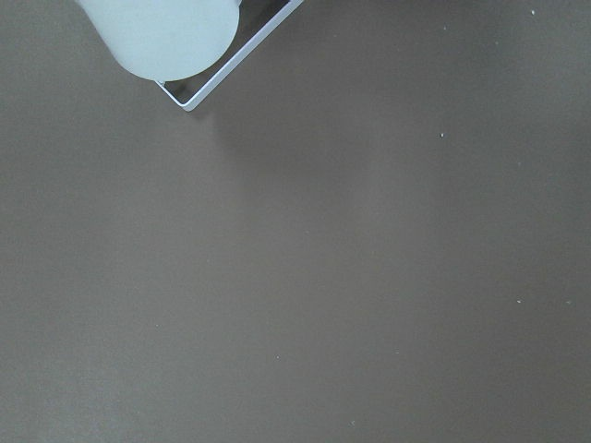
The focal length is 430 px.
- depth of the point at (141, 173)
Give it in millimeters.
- roughly 317mm
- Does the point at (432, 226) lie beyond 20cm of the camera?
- yes
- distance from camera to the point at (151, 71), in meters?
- roughly 0.220m
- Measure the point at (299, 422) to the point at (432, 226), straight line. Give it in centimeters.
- roughly 17.3cm
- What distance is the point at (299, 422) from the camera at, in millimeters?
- roughly 316mm
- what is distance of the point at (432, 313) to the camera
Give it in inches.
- roughly 12.2in
